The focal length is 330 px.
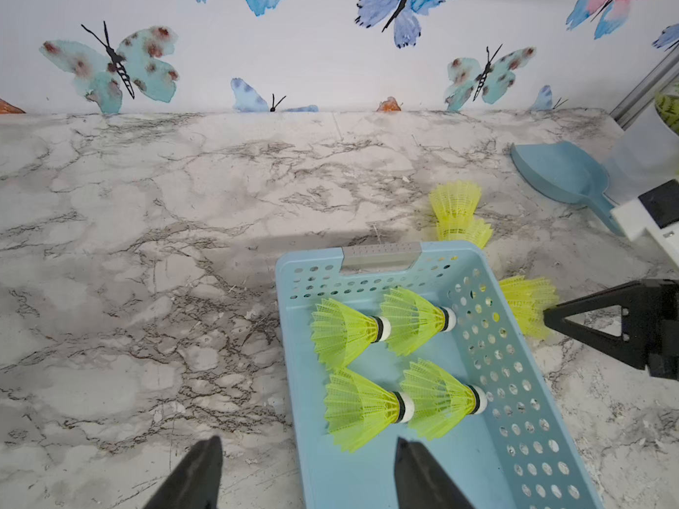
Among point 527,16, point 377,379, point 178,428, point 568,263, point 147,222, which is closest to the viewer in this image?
point 178,428

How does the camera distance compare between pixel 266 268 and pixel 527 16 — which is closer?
pixel 266 268

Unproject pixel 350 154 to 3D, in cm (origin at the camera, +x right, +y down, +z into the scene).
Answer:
(1.4, -13.8, 49.9)

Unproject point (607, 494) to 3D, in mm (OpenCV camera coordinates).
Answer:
(259, 220, 343)

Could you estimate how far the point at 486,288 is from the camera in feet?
1.102

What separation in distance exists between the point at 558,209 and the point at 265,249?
1.478ft

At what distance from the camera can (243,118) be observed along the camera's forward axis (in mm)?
485

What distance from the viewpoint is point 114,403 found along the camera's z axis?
0.877 ft

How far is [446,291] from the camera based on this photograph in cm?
38.4

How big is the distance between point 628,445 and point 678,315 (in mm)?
177

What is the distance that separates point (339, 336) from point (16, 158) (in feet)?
1.404

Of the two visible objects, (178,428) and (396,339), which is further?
(396,339)

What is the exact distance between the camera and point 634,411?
0.397 m

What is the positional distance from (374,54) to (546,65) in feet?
1.044

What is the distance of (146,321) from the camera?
0.308 meters

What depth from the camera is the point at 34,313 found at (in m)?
0.285

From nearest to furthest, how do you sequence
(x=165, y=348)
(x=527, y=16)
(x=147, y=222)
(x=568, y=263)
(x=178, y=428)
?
(x=178, y=428), (x=165, y=348), (x=147, y=222), (x=568, y=263), (x=527, y=16)

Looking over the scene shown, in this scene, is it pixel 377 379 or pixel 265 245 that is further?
pixel 265 245

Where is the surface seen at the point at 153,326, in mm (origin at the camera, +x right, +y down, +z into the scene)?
(-184, 67, 307)

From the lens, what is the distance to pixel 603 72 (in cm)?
66.0

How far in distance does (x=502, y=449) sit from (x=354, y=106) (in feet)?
1.556

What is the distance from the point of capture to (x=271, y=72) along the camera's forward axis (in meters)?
0.466

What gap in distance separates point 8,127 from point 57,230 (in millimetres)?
174
